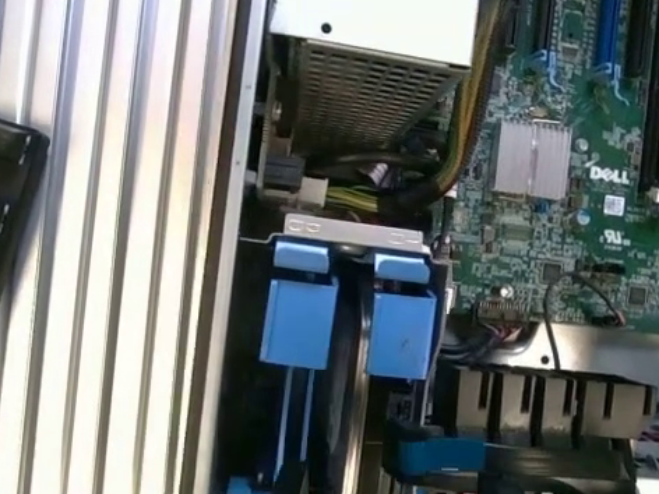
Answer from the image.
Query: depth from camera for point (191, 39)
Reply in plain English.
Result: Roughly 0.326 m.
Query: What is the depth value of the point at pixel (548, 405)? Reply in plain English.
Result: Roughly 0.240 m.
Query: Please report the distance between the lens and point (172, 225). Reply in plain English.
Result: It's roughly 0.324 m from the lens.
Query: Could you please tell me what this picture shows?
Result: It shows the inside of an opened desktop computer lying beside a ridged metal surface.
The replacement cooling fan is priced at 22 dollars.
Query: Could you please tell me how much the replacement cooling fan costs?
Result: 22 dollars
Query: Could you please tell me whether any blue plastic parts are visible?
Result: Yes, there are blue plastic parts in view.
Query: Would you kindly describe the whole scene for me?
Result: An opened computer fills the middle and right of the view, with a green circuit board, a silver heatsink, bundled cables and blue plastic parts inside. A perforated metal box sits near the top. To the left is a shiny, ridged metal surface with a black object at its edge.
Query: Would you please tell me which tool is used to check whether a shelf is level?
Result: A spirit level
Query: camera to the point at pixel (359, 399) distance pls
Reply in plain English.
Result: It's about 0.177 m away.
